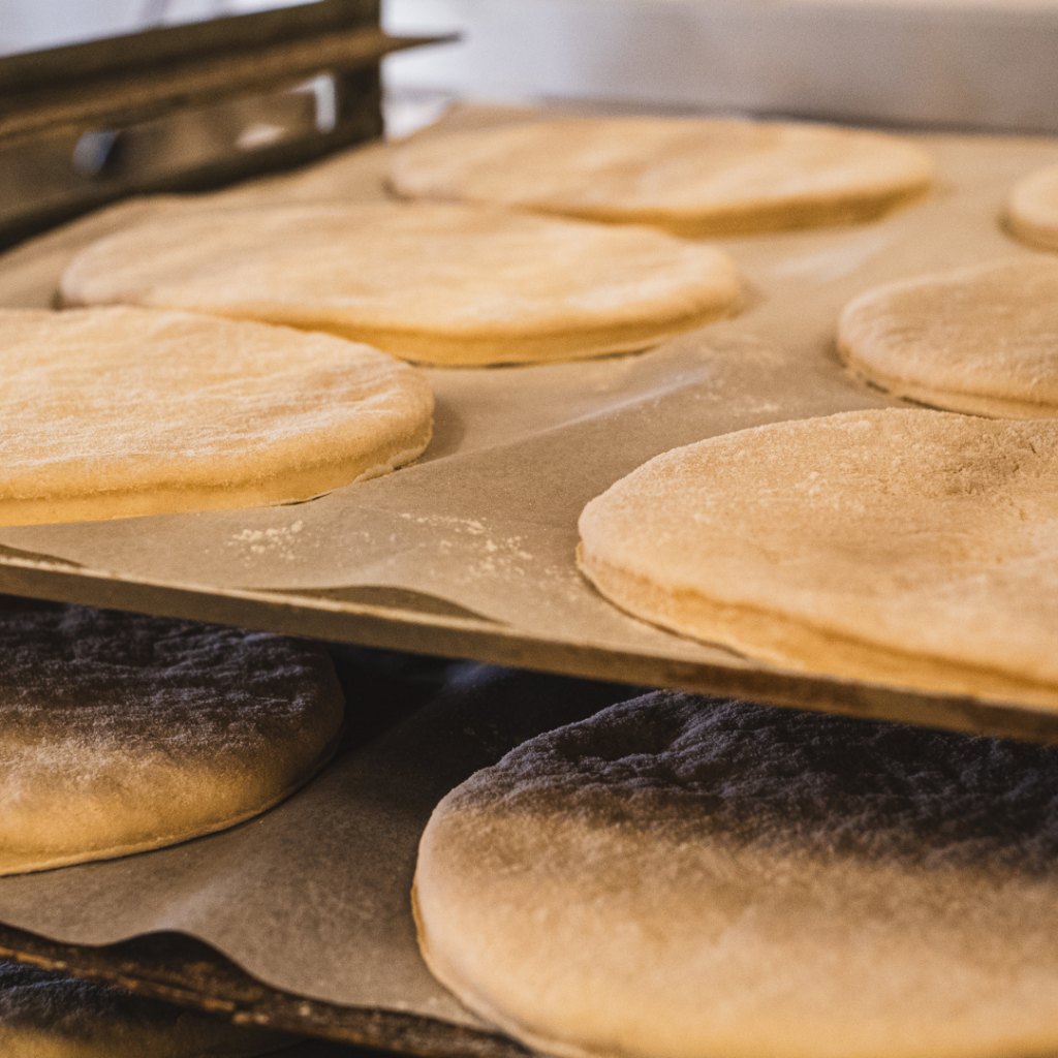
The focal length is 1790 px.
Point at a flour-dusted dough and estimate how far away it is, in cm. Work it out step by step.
Pixel: (416, 277)
Endpoints: (73, 261), (735, 293)
Size in the image = sqrt((735 - 73)^2 + (293 - 261)^2) = 663 px
Physical size: about 23.0 cm
Distance from the camera = focal length * physical size / size in the image = 1790 * 23.0 / 663 = 62.1 cm
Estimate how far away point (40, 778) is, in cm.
49.7
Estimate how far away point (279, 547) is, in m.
0.47
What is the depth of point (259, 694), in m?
0.55
